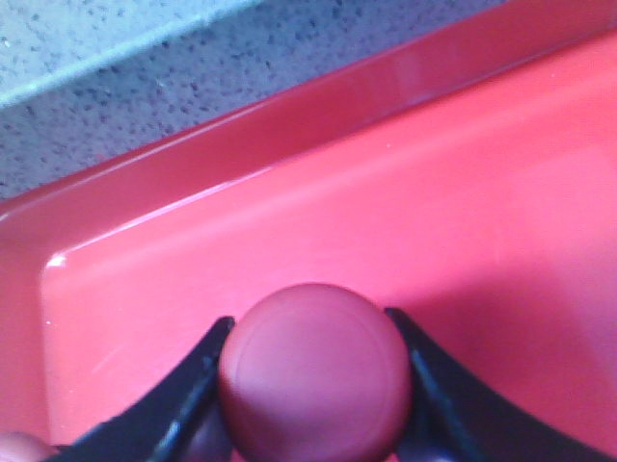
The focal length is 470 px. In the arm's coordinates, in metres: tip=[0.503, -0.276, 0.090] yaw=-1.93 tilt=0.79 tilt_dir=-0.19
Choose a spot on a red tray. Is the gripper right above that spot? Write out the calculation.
Red tray: pixel (464, 211)
Going straight down, the gripper lands at: (317, 350)
Gap right in the image ≈ 0.050 m
Gap up in the image ≈ 0.060 m
Image right, in the arm's axes = (cos(yaw), sin(yaw)) = (cos(-1.93), sin(-1.93)) = (-0.352, -0.936)
Image up, in the arm's axes = (-sin(yaw), cos(yaw)) = (0.936, -0.352)
Move = gap right × image right + gap up × image up = 0.050 × (-0.352, -0.936) + 0.060 × (0.936, -0.352) = (0.039, -0.068) m
Goal = tip + move = (0.503, -0.276) + (0.039, -0.068) = (0.542, -0.344) m
Length of the move = √(0.039² + (-0.068)²) = 0.078 m
Lined up (within 0.02 m)? 0.078 ≥ 0.02, so no
